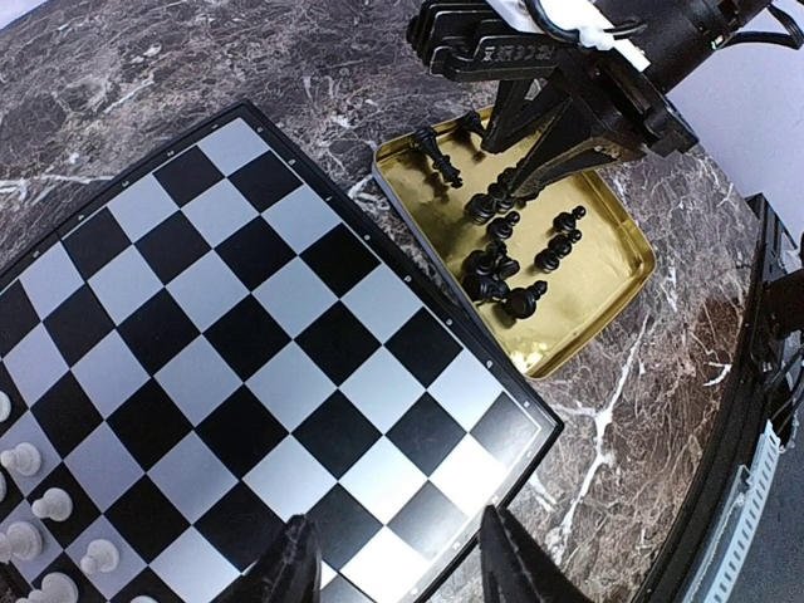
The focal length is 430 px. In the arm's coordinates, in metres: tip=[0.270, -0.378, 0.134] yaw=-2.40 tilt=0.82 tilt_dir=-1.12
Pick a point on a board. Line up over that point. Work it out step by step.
Board: at (230, 361)
Spot straight below the gripper: (335, 496)
Error right in the image ≈ -0.051 m
Error up in the image ≈ 0.060 m
Image right, in the arm's axes = (cos(yaw), sin(yaw)) = (cos(-2.40), sin(-2.40)) = (-0.737, -0.675)
Image up, in the arm's axes = (-sin(yaw), cos(yaw)) = (0.675, -0.737)
Move = error right × image right + error up × image up = -0.051 × (-0.737, -0.675) + 0.060 × (0.675, -0.737) = (0.078, -0.010) m
Target = tip + move = (0.270, -0.378) + (0.078, -0.010) = (0.348, -0.388) m
Distance to move = √(0.078² + (-0.010)²) = 0.079 m
Lined up already (within 0.02 m)? 0.079 ≥ 0.02, so no
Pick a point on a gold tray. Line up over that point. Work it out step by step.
Gold tray: at (609, 266)
Spot straight below the gripper: (335, 496)
Error right in the image ≈ 0.202 m
Error up in the image ≈ 0.145 m
Image right, in the arm's axes = (cos(yaw), sin(yaw)) = (cos(-2.40), sin(-2.40)) = (-0.737, -0.675)
Image up, in the arm's axes = (-sin(yaw), cos(yaw)) = (0.675, -0.737)
Move = error right × image right + error up × image up = 0.202 × (-0.737, -0.675) + 0.145 × (0.675, -0.737) = (-0.051, -0.243) m
Target = tip + move = (0.270, -0.378) + (-0.051, -0.243) = (0.219, -0.621) m
Distance to move = √((-0.051)² + (-0.243)²) = 0.248 m
Lined up already (within 0.02 m)? 0.248 ≥ 0.02, so no
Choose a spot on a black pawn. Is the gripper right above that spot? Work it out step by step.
Black pawn: at (425, 141)
Spot straight below the gripper: (335, 496)
Error right in the image ≈ 0.052 m
Error up in the image ≈ 0.210 m
Image right, in the arm's axes = (cos(yaw), sin(yaw)) = (cos(-2.40), sin(-2.40)) = (-0.737, -0.675)
Image up, in the arm's axes = (-sin(yaw), cos(yaw)) = (0.675, -0.737)
Move = error right × image right + error up × image up = 0.052 × (-0.737, -0.675) + 0.210 × (0.675, -0.737) = (0.103, -0.190) m
Target = tip + move = (0.270, -0.378) + (0.103, -0.190) = (0.373, -0.568) m
Distance to move = √(0.103² + (-0.190)²) = 0.216 m
Lined up (within 0.02 m)? 0.216 ≥ 0.02, so no
